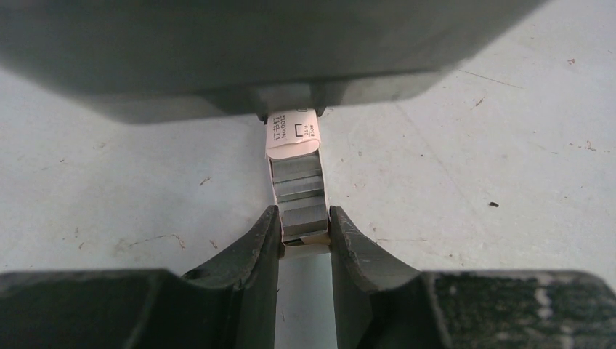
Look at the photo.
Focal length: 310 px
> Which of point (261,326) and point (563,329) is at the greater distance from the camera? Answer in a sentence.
Of point (261,326) and point (563,329), the one farther from the camera is point (261,326).
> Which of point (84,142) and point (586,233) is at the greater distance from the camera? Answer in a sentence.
Of point (84,142) and point (586,233), the one farther from the camera is point (84,142).
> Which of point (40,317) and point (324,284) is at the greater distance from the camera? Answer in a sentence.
Of point (40,317) and point (324,284), the one farther from the camera is point (324,284).
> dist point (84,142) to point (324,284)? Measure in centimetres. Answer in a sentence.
Between point (84,142) and point (324,284), the distance is 17.5 cm.
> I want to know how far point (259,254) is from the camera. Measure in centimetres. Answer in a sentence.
Point (259,254) has a depth from the camera of 8.8 cm.
